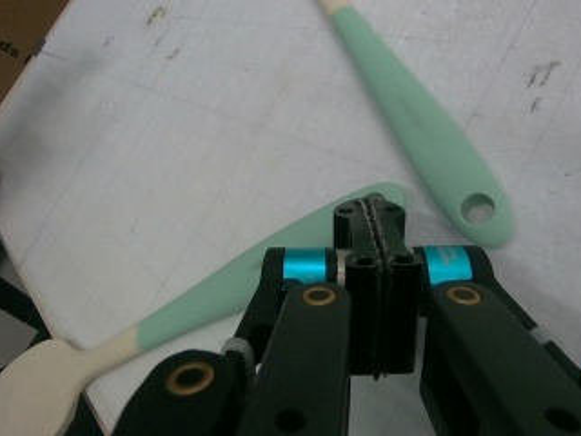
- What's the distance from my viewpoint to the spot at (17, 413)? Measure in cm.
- Approx. 17.4 centimeters.
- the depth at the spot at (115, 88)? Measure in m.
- Approx. 0.251 meters.
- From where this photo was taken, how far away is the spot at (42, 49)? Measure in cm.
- Approx. 37.5 centimeters.
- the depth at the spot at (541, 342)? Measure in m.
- Approx. 0.060 meters.
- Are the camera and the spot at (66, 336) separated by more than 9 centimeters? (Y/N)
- Y.
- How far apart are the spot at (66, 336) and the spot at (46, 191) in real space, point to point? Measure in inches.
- Approx. 4.3 inches.
